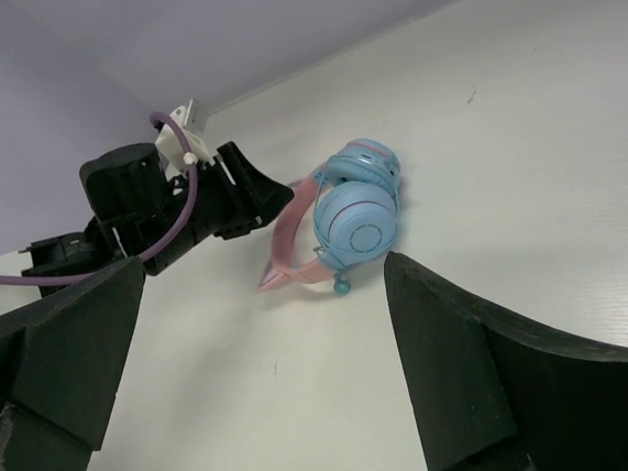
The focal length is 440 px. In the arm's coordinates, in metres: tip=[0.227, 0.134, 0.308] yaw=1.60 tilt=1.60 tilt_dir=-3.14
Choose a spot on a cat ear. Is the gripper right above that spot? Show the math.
Cat ear: at (274, 278)
Where the gripper would land: (523, 437)
Gap right in the image ≈ -0.208 m
Gap up in the image ≈ 0.207 m
Image right, in the arm's axes = (cos(yaw), sin(yaw)) = (cos(1.60), sin(1.60)) = (-0.029, 1.000)
Image up, in the arm's axes = (-sin(yaw), cos(yaw)) = (-1.000, -0.029)
Move = gap right × image right + gap up × image up = -0.208 × (-0.029, 1.000) + 0.207 × (-1.000, -0.029) = (-0.201, -0.214) m
Goal = tip + move = (0.227, 0.134) + (-0.201, -0.214) = (0.026, -0.080) m
Length of the move = √((-0.201)² + (-0.214)²) = 0.294 m
Lined up (within 0.02 m)? 0.294 ≥ 0.02, so no
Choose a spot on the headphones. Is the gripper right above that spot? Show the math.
Headphones: at (355, 218)
Where the gripper would land: (523, 437)
Gap right in the image ≈ -0.062 m
Gap up in the image ≈ 0.191 m
Image right, in the arm's axes = (cos(yaw), sin(yaw)) = (cos(1.60), sin(1.60)) = (-0.029, 1.000)
Image up, in the arm's axes = (-sin(yaw), cos(yaw)) = (-1.000, -0.029)
Move = gap right × image right + gap up × image up = -0.062 × (-0.029, 1.000) + 0.191 × (-1.000, -0.029) = (-0.189, -0.068) m
Goal = tip + move = (0.227, 0.134) + (-0.189, -0.068) = (0.038, 0.066) m
Length of the move = √((-0.189)² + (-0.068)²) = 0.201 m
Lined up (within 0.02 m)? 0.201 ≥ 0.02, so no
